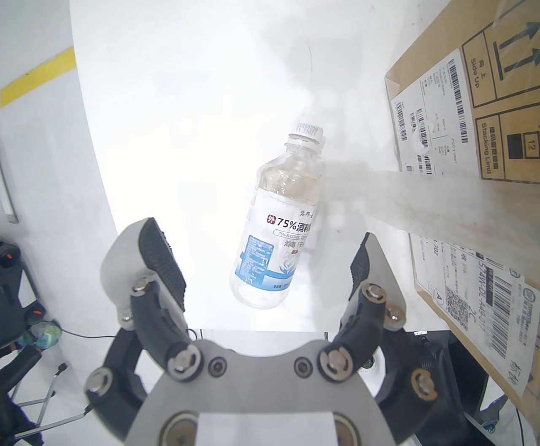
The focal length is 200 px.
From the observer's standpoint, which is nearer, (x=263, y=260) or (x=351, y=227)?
(x=263, y=260)

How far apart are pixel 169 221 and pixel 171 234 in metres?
0.018

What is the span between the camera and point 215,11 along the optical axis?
19.1 cm

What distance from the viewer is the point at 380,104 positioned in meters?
0.190

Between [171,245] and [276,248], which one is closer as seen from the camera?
[276,248]

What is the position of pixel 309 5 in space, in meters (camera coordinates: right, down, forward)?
(0.044, -0.209, 0.177)

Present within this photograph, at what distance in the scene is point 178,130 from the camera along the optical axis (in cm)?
22.9

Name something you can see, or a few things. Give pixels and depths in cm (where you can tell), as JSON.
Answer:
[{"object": "clear bottle", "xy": [278, 229]}, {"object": "box", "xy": [464, 126], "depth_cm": 10.1}]

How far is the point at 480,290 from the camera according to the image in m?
0.114

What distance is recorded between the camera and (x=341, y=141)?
20.5 centimetres

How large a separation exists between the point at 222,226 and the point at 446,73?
0.230 m

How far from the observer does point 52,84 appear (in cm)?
88.2

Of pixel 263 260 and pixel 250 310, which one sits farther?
pixel 250 310

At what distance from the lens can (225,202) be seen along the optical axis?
0.243 metres

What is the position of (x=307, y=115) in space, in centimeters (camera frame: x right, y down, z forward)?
(4.6, -11.1, 20.4)

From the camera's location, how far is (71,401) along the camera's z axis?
152.5 centimetres

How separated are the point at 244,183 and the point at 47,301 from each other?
1.881 meters

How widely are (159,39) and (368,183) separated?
10.83 inches
